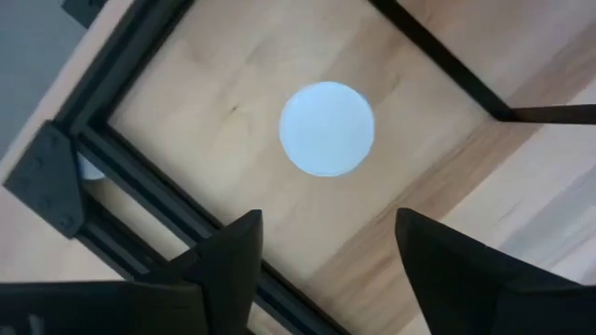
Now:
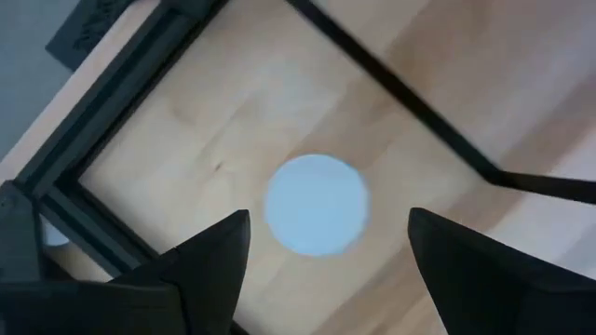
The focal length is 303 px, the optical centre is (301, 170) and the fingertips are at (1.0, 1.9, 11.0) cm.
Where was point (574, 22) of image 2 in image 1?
out of view
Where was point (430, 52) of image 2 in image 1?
out of view
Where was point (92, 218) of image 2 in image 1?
[123, 155]
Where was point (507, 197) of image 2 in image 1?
[514, 134]
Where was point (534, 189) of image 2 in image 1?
[543, 120]
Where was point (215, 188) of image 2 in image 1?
[233, 128]
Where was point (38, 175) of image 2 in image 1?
[72, 117]
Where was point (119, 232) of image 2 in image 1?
[147, 169]
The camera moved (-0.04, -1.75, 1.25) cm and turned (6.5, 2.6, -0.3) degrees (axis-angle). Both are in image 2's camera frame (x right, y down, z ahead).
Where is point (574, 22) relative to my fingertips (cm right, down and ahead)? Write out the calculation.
In image 1: out of view, so can't triangulate
Estimated depth ≈ 18.2 cm
Right of the camera ≈ 16.6 cm
Down from the camera ≈ -9.0 cm
Offset = (right, down, depth) - fingertips = (16.6, -9.0, 18.2) - (1.0, 1.9, 11.0) = (15.6, -10.9, 7.2) cm
Between the fingers? no
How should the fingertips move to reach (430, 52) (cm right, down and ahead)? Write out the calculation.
In image 1: out of view, so can't triangulate
Estimated depth ≈ 18.6 cm
Right of the camera = (x - centre x) · depth / focal length = (430 - 301) · 18.6 / 303 = 7.9 cm
Down from the camera = (y - centre y) · depth / focal length = (52 - 170) · 18.6 / 303 = -7.2 cm
Offset = (right, down, depth) - fingertips = (7.9, -7.2, 18.6) - (1.0, 1.9, 11.0) = (6.9, -9.1, 7.6) cm
Between the fingers? no
